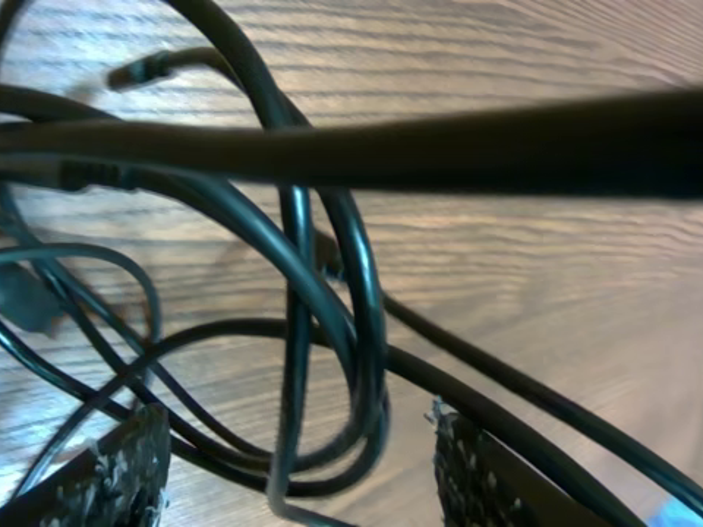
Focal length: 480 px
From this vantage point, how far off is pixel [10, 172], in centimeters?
Maybe 13.6 cm.
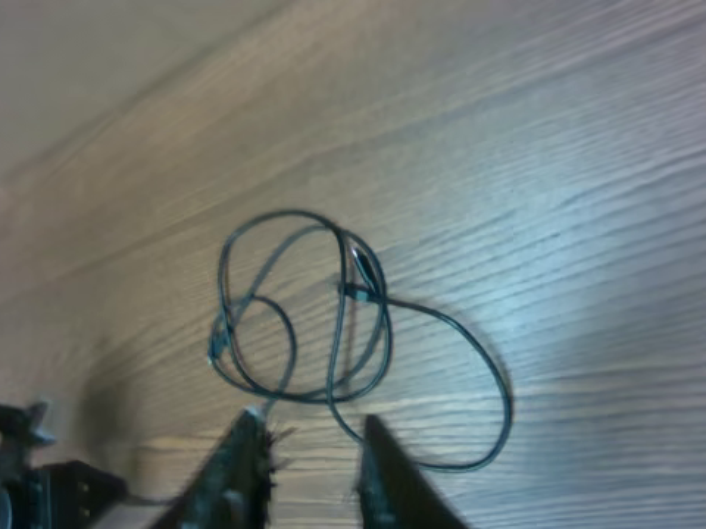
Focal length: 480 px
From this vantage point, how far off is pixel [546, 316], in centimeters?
Maybe 34.4 cm.
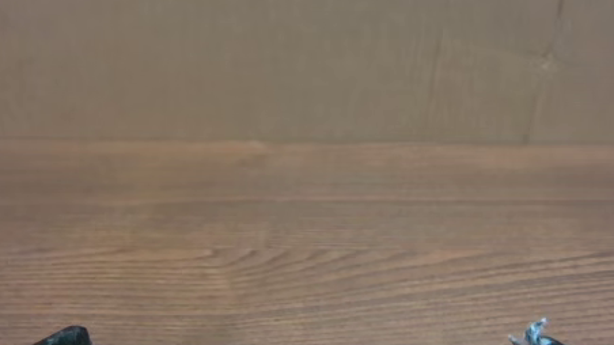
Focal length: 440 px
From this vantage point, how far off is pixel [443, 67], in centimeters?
Maybe 58.2 cm.
